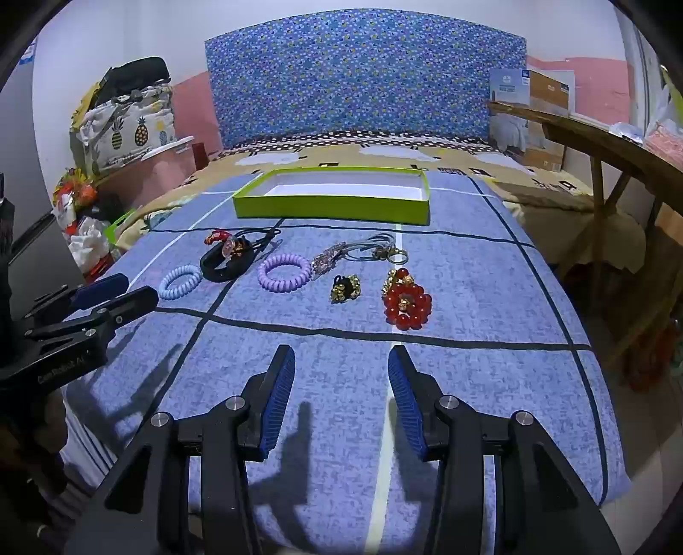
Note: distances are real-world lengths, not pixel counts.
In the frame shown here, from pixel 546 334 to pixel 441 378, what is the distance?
0.356ft

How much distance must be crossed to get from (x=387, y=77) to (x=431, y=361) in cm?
154.3

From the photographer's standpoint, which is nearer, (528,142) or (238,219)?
(238,219)

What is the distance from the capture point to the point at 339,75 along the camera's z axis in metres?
1.12

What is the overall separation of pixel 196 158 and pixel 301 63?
811 millimetres

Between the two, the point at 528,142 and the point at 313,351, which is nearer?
the point at 313,351

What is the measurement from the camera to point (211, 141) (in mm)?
1372

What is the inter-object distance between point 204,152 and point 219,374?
5.237 ft

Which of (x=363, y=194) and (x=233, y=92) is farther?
(x=233, y=92)

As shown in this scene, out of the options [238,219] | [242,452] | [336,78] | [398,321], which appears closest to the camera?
[242,452]

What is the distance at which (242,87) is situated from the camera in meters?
1.16

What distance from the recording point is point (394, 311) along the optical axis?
19.1 centimetres

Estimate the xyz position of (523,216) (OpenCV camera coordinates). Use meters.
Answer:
(0.487, -0.186, 0.554)

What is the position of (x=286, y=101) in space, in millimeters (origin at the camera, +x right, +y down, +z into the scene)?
(-309, -1076, 1233)

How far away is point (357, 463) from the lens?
115 mm

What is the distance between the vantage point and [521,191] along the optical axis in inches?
24.17

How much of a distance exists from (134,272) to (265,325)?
0.767 feet

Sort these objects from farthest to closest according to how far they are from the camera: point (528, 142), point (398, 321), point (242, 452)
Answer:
point (528, 142), point (398, 321), point (242, 452)

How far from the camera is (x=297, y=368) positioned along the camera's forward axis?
166mm

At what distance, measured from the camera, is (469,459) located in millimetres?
51

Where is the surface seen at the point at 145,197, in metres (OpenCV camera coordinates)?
(-0.911, -0.420, 0.930)

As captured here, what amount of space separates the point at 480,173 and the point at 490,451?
945 mm

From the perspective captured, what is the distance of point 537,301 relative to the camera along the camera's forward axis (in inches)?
7.72
